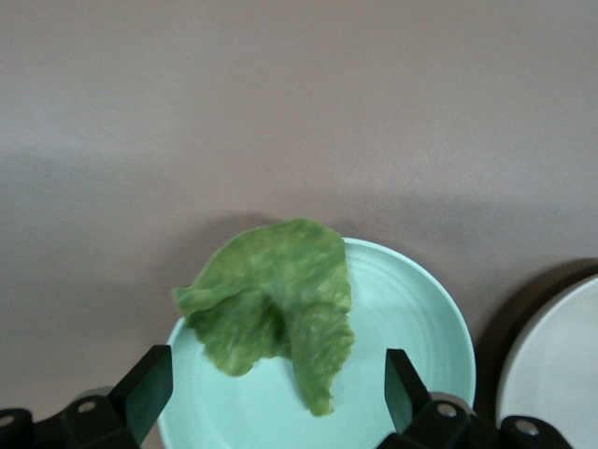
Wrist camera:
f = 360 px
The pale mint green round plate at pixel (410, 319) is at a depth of 242 millimeters.
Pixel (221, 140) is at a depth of 225 millimeters.
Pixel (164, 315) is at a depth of 234 millimeters.
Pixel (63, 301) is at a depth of 226 millimeters.
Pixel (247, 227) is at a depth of 233 millimeters.
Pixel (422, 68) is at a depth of 233 millimeters.
